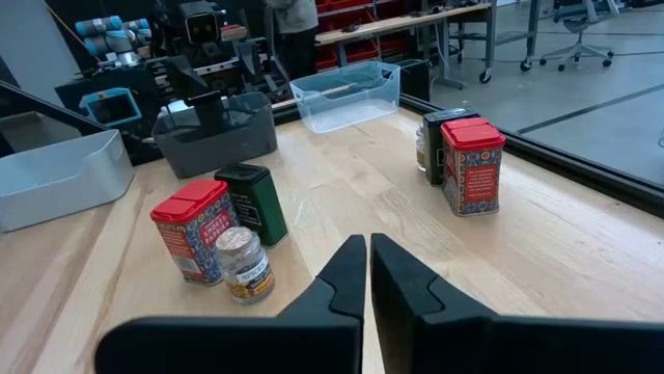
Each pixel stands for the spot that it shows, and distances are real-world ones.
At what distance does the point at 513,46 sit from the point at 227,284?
5130 millimetres

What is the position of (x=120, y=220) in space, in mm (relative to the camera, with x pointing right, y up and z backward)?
(-297, -44, -466)

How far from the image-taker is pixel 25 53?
13.384ft

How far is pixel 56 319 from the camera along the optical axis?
31.5 centimetres

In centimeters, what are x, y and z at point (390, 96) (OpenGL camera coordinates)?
(10.9, 17.6, -63.8)

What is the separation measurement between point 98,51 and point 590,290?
305.6cm

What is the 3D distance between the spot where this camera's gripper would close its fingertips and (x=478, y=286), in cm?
19.6

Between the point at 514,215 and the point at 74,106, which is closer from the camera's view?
the point at 514,215

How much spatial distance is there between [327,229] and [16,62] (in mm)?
5612

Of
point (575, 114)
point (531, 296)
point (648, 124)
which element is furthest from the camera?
point (575, 114)

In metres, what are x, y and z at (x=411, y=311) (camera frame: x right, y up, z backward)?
(0.015, -0.023, -0.063)

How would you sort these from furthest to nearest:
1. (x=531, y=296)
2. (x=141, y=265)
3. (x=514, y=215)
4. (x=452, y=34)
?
(x=452, y=34), (x=141, y=265), (x=514, y=215), (x=531, y=296)

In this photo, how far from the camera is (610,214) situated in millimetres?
307

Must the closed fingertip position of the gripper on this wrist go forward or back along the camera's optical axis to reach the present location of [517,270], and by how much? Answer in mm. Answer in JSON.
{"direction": "forward", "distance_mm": 162}

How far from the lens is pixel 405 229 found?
0.34 meters

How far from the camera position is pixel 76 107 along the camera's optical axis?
2326 mm

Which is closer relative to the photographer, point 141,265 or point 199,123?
point 141,265

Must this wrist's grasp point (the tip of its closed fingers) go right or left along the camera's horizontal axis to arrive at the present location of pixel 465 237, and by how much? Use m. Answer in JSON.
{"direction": "right", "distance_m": 0.114}

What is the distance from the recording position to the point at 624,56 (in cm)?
346.9

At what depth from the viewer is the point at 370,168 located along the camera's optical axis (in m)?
0.47

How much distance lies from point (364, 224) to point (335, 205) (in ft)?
0.18

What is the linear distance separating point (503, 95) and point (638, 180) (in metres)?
3.21

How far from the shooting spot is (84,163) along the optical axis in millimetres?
482

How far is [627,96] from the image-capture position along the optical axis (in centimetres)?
261.8

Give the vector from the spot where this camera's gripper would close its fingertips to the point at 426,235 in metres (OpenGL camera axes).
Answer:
(0.081, -0.027, -0.220)

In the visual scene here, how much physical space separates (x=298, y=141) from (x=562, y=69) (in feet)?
12.91

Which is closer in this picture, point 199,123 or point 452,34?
point 199,123
